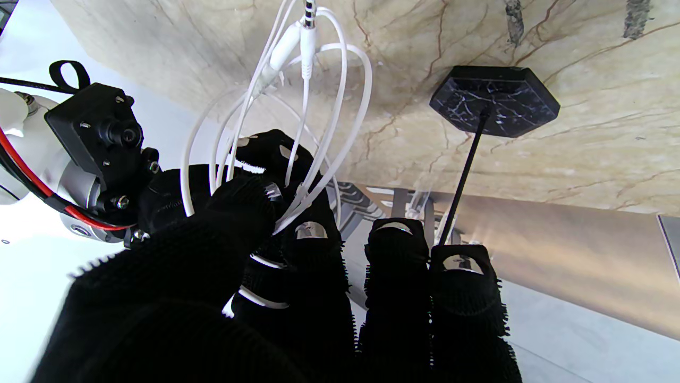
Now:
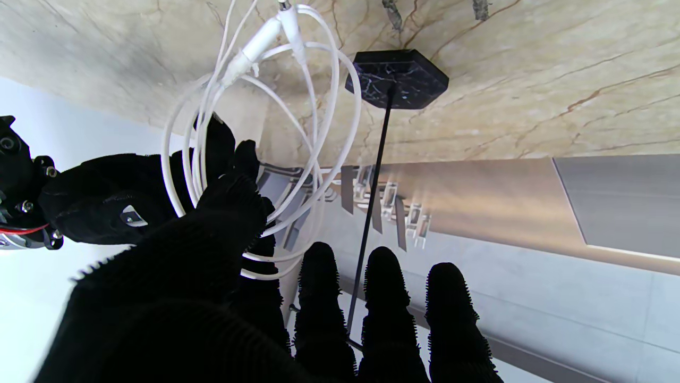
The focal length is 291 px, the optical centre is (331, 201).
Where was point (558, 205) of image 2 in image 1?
[660, 272]
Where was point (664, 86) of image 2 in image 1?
out of view
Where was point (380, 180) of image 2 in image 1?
[436, 209]
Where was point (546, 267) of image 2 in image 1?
[636, 345]
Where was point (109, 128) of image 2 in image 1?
[181, 121]
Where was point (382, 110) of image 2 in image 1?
[466, 134]
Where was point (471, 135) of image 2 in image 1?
[563, 175]
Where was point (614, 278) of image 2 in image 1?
out of view
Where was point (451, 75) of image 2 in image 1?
[564, 103]
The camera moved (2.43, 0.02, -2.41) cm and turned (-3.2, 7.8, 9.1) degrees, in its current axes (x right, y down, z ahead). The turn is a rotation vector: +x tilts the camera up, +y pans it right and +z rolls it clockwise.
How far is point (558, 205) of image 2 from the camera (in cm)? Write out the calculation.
Match in image 1: (660, 272)
Lens distortion: too large to triangulate
Depth by eye ≈ 42.0 cm
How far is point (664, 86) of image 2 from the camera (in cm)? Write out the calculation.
Match in image 1: out of view, so can't triangulate
Depth by eye ≈ 21.3 cm
